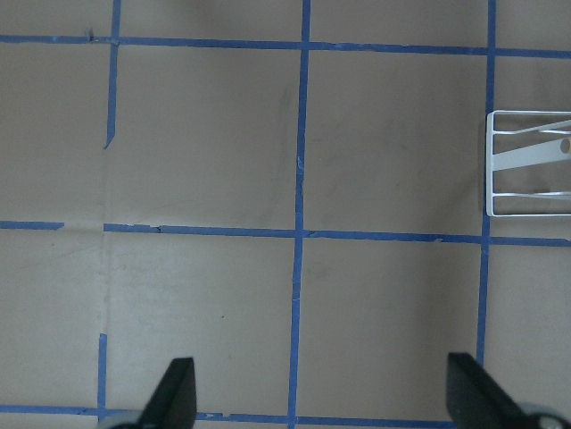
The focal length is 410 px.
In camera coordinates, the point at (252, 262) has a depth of 531 mm.
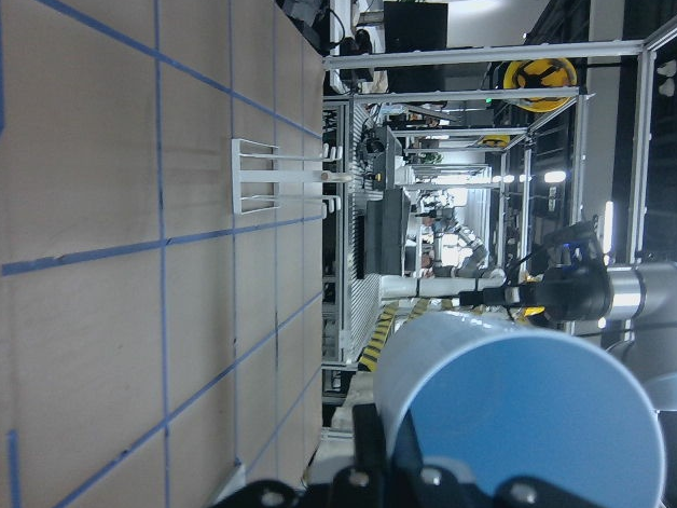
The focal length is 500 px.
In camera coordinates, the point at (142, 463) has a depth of 627 mm.
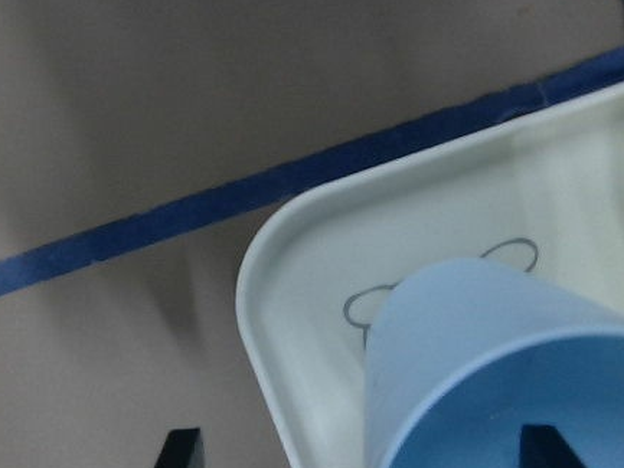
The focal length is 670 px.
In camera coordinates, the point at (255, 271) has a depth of 186 mm.
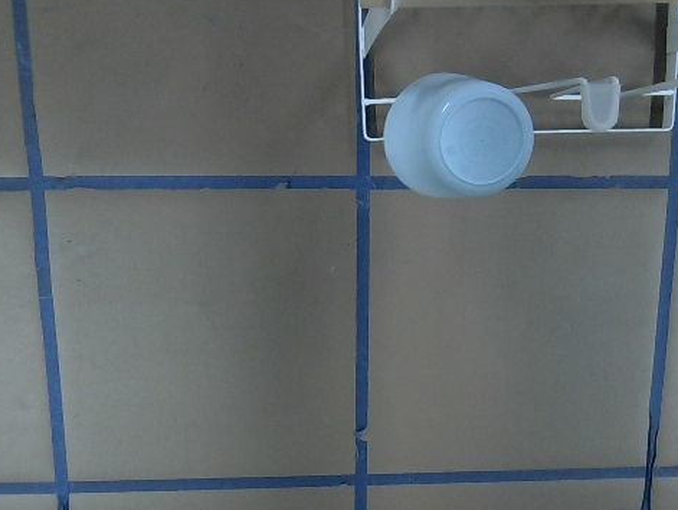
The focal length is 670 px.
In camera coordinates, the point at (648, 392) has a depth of 532 mm.
